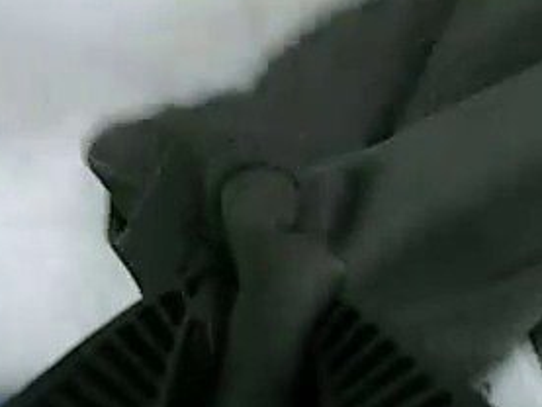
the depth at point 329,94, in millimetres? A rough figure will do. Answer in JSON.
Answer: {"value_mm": 214}
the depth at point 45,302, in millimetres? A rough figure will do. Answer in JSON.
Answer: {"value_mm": 249}
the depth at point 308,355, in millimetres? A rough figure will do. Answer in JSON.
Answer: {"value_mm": 118}
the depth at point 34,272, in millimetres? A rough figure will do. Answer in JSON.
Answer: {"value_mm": 245}
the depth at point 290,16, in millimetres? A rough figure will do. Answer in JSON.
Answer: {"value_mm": 212}
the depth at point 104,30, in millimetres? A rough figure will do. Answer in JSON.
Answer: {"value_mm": 215}
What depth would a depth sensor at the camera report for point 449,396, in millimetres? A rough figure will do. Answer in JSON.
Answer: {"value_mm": 103}
